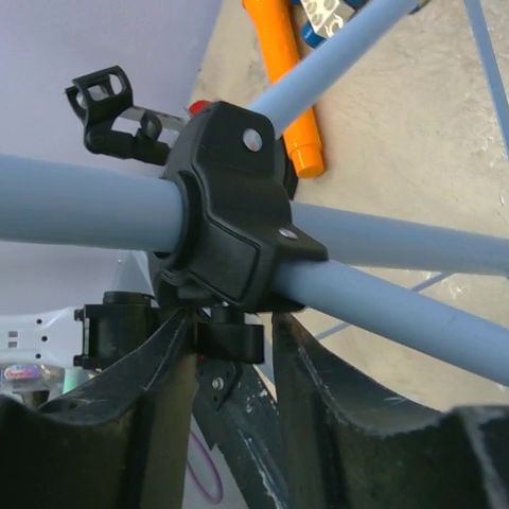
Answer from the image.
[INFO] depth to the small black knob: 11.9 cm
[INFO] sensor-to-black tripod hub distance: 10.9 cm
